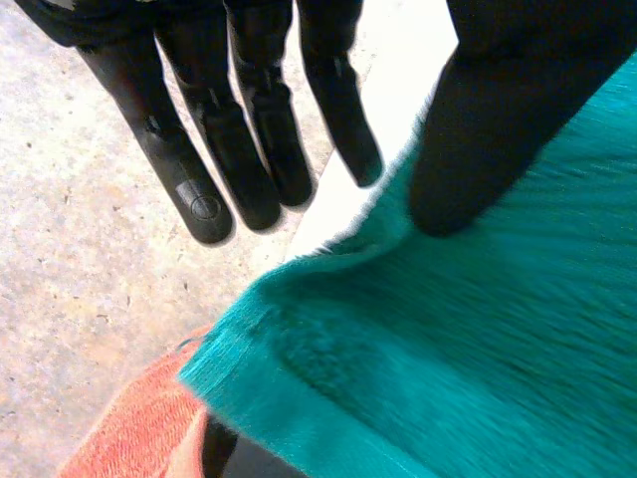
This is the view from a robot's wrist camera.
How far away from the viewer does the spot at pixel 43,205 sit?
That's 42.7 centimetres.

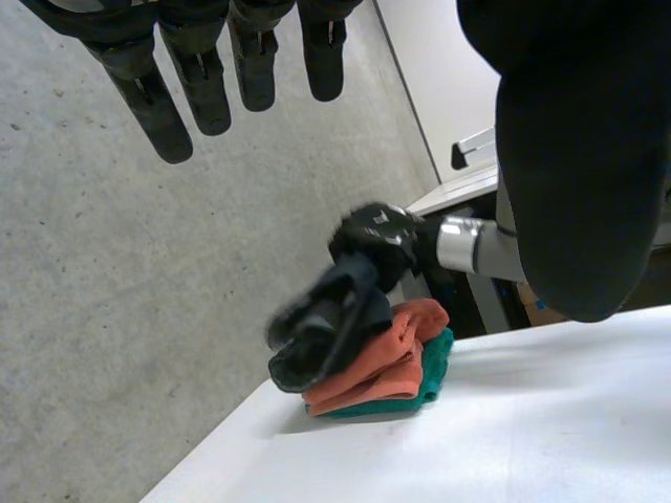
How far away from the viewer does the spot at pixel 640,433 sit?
That's 38.1 centimetres.

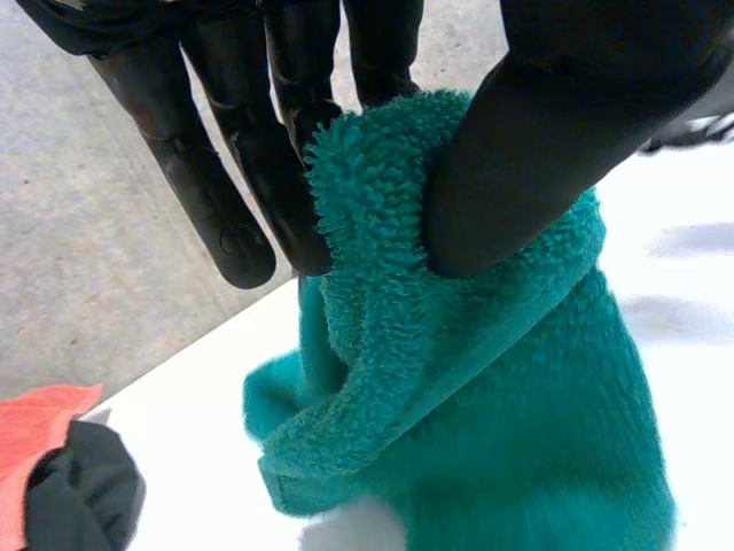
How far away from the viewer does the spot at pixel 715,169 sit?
That's 50.2 centimetres.

